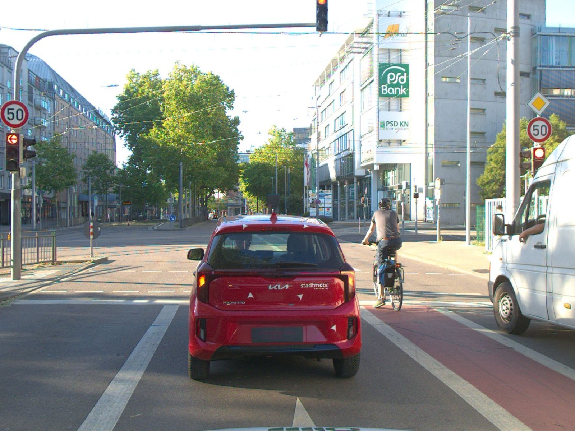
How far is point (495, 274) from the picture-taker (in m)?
8.48

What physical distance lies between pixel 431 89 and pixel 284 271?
208ft

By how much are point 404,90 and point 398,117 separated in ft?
10.1

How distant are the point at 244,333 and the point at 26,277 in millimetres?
10299

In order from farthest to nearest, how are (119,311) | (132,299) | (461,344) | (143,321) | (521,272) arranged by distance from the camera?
(132,299), (119,311), (143,321), (521,272), (461,344)

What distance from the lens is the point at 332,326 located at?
16.7 feet

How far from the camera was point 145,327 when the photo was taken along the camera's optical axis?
778 centimetres

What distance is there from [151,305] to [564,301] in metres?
6.21

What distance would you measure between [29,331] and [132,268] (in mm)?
8338

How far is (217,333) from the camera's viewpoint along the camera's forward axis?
196 inches

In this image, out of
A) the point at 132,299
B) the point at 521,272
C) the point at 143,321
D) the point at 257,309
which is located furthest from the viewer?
the point at 132,299

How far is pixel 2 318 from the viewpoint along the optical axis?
27.4 feet

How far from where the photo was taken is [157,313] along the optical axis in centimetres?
893

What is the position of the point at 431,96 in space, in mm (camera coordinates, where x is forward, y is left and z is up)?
(63212, -15693, 12349)

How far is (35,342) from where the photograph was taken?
6.88 metres

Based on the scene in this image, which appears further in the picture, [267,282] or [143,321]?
[143,321]

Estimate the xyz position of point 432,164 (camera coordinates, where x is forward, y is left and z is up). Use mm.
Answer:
(62312, -15553, 5181)

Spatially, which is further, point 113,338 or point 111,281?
point 111,281

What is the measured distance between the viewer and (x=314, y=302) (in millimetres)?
5121

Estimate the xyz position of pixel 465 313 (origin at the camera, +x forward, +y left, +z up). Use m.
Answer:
(9.40, -2.88, -1.50)

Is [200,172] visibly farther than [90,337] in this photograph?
Yes

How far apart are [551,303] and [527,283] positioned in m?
0.58

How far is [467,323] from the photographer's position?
852cm
